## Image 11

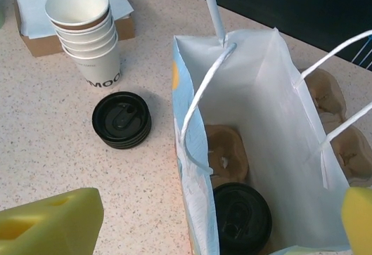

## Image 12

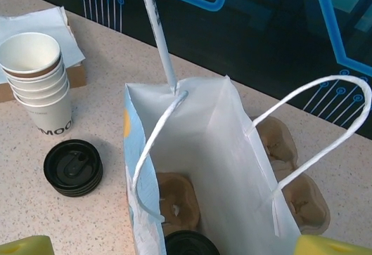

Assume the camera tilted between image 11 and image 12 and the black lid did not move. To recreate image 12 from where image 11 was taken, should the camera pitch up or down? Up.
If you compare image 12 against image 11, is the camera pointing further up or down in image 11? Down.
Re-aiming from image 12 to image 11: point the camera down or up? Down.
